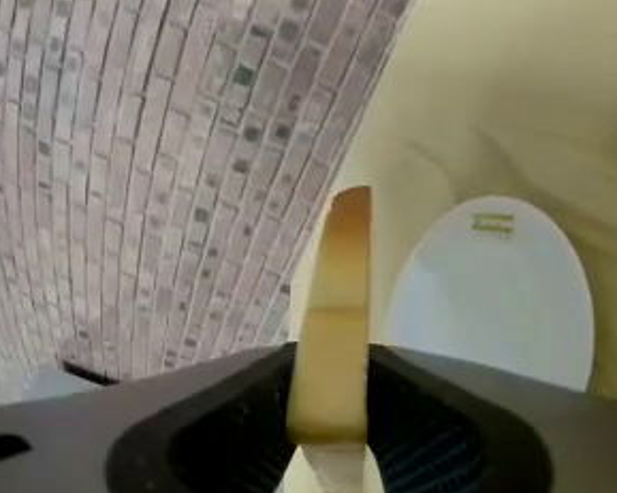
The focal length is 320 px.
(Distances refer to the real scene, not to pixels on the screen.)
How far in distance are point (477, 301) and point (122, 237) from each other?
1007 millimetres

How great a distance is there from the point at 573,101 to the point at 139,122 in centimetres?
85.6

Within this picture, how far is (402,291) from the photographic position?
9.76 inches

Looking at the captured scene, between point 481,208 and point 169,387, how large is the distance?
181 mm

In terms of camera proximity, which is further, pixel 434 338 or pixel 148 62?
pixel 148 62

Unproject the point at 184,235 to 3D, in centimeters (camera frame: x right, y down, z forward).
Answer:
(-36.2, -2.6, 92.4)

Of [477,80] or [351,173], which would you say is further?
[351,173]

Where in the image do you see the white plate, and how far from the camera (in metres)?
[511, 293], 0.148 metres

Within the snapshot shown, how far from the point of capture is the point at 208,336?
1183 millimetres

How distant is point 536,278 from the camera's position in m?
0.135

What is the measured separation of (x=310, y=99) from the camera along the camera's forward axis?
2.308 ft

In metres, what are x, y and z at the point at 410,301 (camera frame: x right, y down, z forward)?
(0.076, 0.043, 0.235)

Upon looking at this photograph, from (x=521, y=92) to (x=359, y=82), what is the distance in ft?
1.913

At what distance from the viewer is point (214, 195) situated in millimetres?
849

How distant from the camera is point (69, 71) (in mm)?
642

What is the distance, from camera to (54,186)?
2.711 ft

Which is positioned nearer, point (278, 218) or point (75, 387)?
point (278, 218)

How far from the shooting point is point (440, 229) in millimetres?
215
